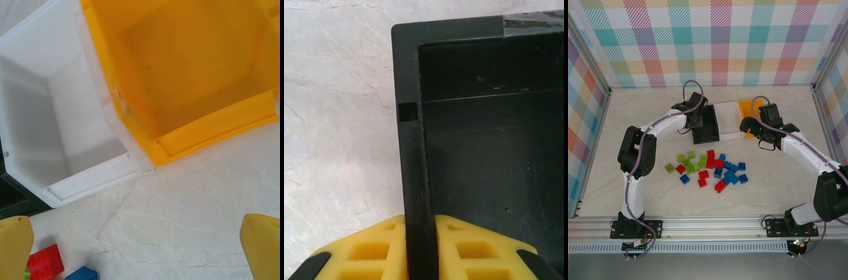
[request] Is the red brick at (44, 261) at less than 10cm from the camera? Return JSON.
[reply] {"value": false}
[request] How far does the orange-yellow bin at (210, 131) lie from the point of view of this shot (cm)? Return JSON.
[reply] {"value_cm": 17.4}
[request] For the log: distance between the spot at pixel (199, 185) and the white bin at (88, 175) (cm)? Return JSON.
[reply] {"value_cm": 10.5}
